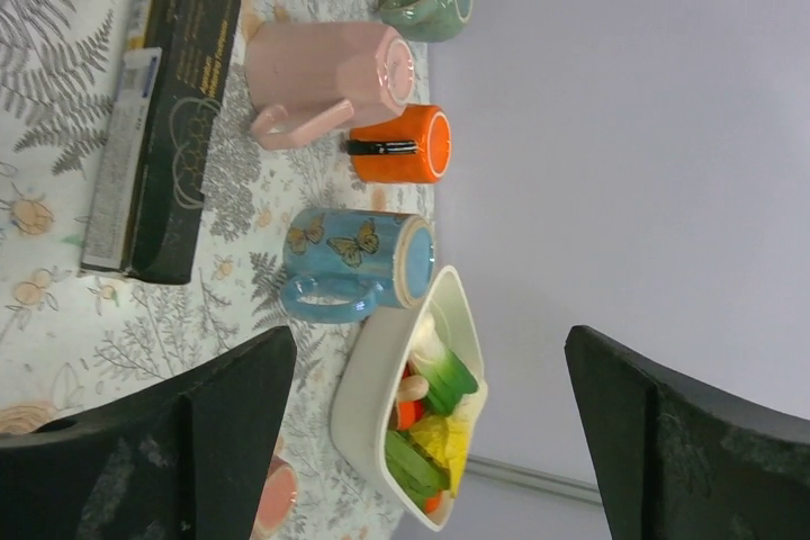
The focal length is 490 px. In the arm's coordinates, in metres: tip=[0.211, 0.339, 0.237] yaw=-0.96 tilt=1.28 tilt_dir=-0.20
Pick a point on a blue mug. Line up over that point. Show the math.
Blue mug: pixel (359, 252)
Going straight down, the gripper lands at: (7, 288)
Gap right in the image ≈ 0.214 m
Gap up in the image ≈ -0.002 m
Image right, in the arm's axes = (cos(yaw), sin(yaw)) = (cos(-0.96), sin(-0.96)) = (0.574, -0.819)
Image up, in the arm's axes = (-sin(yaw), cos(yaw)) = (0.819, 0.574)
Move = gap right × image right + gap up × image up = 0.214 × (0.574, -0.819) + (-0.002) × (0.819, 0.574) = (0.121, -0.176) m
Target = tip + move = (0.211, 0.339) + (0.121, -0.176) = (0.332, 0.163) m
Distance to move = √(0.121² + (-0.176)²) = 0.214 m
Lined up before moving (within 0.02 m)? 0.214 ≥ 0.02, so no
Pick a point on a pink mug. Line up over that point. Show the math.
Pink mug: pixel (330, 70)
Going straight down, the gripper lands at: (7, 288)
Gap right in the image ≈ 0.171 m
Gap up in the image ≈ 0.131 m
Image right, in the arm's axes = (cos(yaw), sin(yaw)) = (cos(-0.96), sin(-0.96)) = (0.574, -0.819)
Image up, in the arm's axes = (-sin(yaw), cos(yaw)) = (0.819, 0.574)
Move = gap right × image right + gap up × image up = 0.171 × (0.574, -0.819) + 0.131 × (0.819, 0.574) = (0.205, -0.065) m
Target = tip + move = (0.211, 0.339) + (0.205, -0.065) = (0.416, 0.274) m
Distance to move = √(0.205² + (-0.065)²) = 0.215 m
Lined up before moving (within 0.02 m)? 0.215 ≥ 0.02, so no
